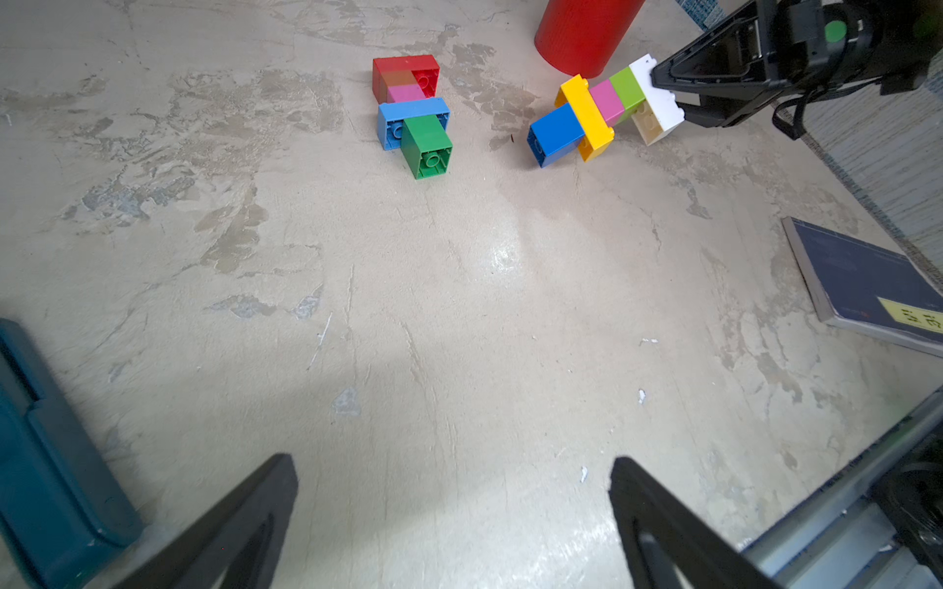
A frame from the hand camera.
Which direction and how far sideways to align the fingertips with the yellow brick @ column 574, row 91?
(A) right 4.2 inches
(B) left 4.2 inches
(A)
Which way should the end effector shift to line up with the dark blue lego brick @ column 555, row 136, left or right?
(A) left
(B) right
(B)
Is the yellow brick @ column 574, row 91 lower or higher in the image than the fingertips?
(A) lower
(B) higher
(B)
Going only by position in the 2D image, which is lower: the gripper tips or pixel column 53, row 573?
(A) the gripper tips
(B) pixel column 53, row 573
(B)
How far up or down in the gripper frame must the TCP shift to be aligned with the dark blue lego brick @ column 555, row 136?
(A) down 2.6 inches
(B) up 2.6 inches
(B)
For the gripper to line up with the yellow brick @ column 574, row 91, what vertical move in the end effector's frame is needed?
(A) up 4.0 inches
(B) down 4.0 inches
(A)
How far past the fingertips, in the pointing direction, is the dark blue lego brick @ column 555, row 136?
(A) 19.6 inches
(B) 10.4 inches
(B)
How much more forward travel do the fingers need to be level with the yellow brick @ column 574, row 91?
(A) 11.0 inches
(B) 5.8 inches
(A)
